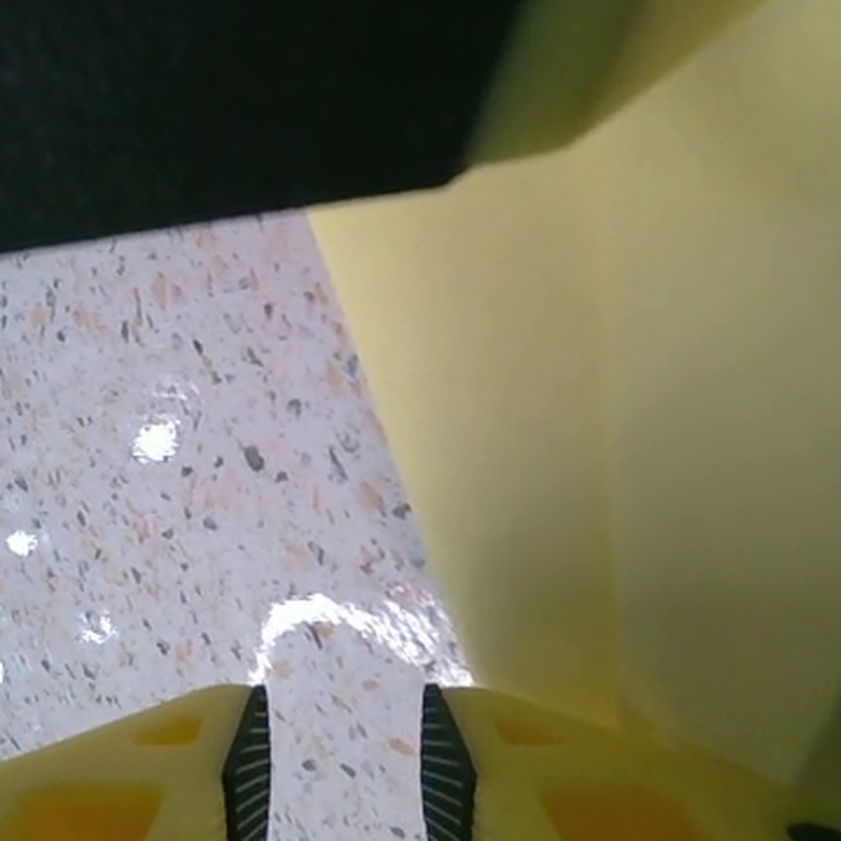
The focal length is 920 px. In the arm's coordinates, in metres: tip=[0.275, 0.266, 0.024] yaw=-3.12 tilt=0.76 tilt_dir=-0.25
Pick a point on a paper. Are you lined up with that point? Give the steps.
Paper: pixel (797, 405)
Going straight down, the gripper lands at: (449, 658)
Gap right in the image ≈ 0.034 m
Gap up in the image ≈ 0.037 m
Image right, in the arm's axes = (cos(yaw), sin(yaw)) = (cos(-3.12), sin(-3.12)) = (-1.000, -0.022)
Image up, in the arm's axes = (-sin(yaw), cos(yaw)) = (0.022, -1.000)
Move = gap right × image right + gap up × image up = 0.034 × (-1.000, -0.022) + 0.037 × (0.022, -1.000) = (-0.033, -0.038) m
Goal = tip + move = (0.275, 0.266) + (-0.033, -0.038) = (0.242, 0.228) m
Length of the move = √((-0.033)² + (-0.038)²) = 0.050 m
Lined up (within 0.02 m)? 0.050 ≥ 0.02, so no
